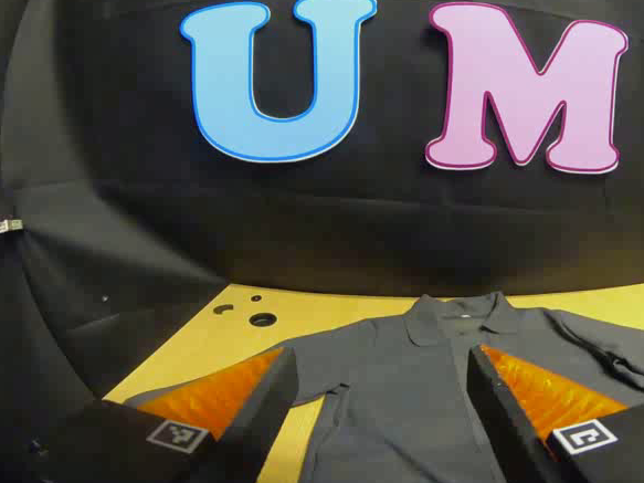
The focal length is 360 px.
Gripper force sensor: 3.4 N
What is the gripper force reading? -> The gripper force reading is 3.4 N.
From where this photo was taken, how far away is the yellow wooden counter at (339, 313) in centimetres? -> 66.1 centimeters.
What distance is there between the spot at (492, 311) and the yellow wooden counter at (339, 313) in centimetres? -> 28.3 centimeters.
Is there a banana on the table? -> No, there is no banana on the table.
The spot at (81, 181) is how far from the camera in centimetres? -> 63.9 centimeters.
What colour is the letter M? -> Pink with a darker edge
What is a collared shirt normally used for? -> Wearing on the upper body
